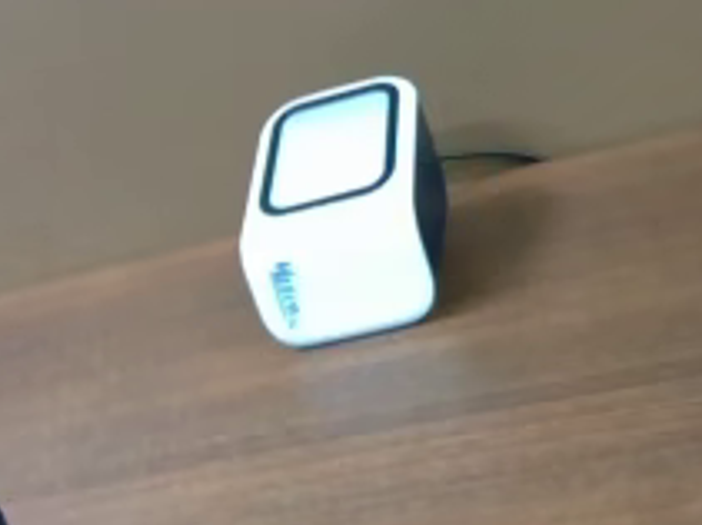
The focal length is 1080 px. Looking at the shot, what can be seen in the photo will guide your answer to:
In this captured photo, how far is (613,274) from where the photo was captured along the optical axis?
19.54 inches

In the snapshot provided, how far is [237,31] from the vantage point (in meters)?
0.64

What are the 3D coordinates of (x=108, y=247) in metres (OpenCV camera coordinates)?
(-0.153, -0.011, 0.739)

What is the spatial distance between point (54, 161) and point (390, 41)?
0.766 ft

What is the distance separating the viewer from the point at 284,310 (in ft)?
1.76

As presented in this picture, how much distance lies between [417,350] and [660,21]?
23.6cm

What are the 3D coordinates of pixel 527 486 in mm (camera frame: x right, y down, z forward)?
(65, 82, 396)

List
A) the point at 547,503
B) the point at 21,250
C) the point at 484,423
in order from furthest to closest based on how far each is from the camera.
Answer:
the point at 21,250
the point at 484,423
the point at 547,503

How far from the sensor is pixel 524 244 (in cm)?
55.5

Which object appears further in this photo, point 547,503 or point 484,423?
point 484,423

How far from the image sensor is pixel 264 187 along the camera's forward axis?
557 millimetres

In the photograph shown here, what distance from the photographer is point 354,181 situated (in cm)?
52.9

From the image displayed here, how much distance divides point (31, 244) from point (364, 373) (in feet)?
1.08

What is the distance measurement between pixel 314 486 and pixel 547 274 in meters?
0.15

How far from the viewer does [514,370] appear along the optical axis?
462 mm

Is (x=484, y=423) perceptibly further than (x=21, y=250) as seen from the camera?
No

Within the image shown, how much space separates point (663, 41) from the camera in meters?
0.58

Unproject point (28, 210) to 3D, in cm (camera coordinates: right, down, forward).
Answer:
(-20.2, -3.5, 73.8)

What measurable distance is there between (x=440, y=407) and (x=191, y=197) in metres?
0.30

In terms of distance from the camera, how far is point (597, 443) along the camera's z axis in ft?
1.31

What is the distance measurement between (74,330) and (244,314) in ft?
0.40

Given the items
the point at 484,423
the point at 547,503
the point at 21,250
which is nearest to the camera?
the point at 547,503
